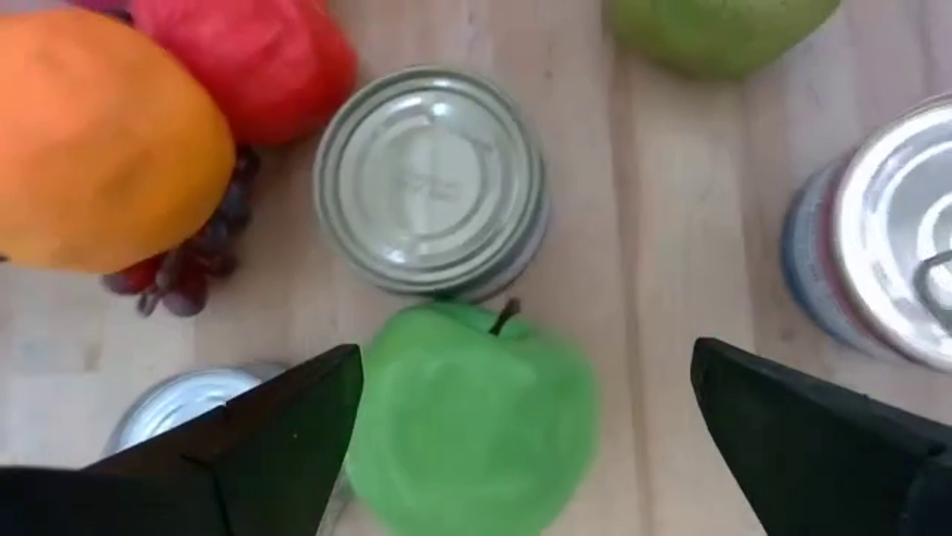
Based on the photo, is the plain tin at (429, 179) narrow enough to grip with fingers that open to 4.3 centimeters? Reply YES or NO.

NO

If the robot picked up the green apple at (469, 425), which way would it have to carry it in the image to reach the plain tin at (429, 179), down or up?

up

